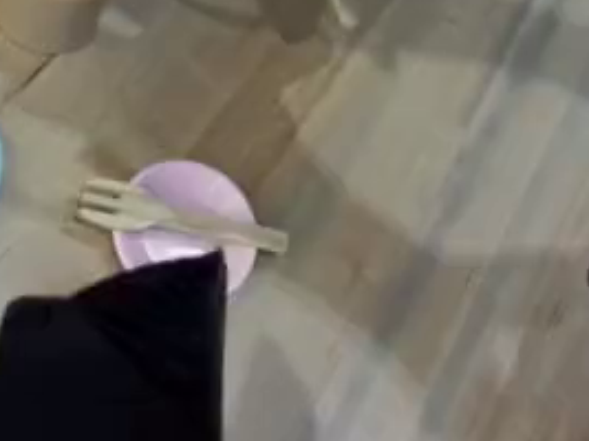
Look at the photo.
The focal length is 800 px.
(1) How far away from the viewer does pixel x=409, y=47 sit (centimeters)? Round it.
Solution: 54 cm
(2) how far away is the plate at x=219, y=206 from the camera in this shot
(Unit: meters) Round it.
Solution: 0.44 m
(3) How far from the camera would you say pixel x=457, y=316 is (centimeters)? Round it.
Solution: 49 cm
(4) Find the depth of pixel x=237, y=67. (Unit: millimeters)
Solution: 477 mm
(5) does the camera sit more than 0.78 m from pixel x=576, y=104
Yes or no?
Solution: No
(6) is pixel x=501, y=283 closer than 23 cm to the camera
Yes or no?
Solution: No
